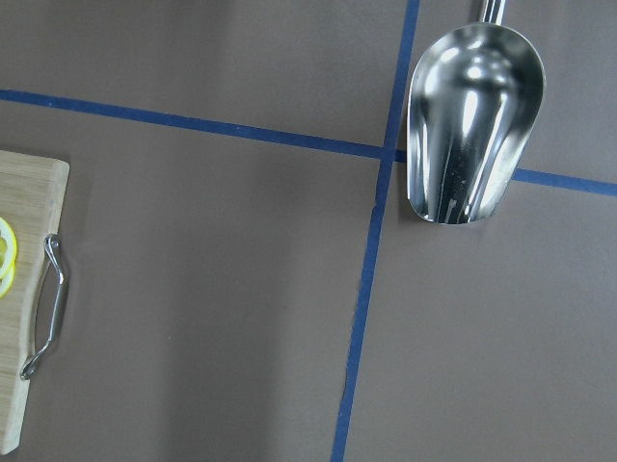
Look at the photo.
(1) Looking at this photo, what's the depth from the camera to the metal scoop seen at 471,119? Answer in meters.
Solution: 0.332 m
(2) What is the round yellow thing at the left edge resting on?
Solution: A light wooden board
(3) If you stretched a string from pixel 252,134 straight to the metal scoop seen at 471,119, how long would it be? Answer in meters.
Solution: 0.173 m
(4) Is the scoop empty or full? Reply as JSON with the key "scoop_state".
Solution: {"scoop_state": "empty"}
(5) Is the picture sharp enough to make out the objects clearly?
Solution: Yes, the objects are in reasonably clear focus.
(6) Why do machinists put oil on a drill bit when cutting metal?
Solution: The oil cools and lubricates the bit, so it cuts more smoothly and stays sharp longer.
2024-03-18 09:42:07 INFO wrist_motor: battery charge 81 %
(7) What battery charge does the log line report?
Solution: 81 %
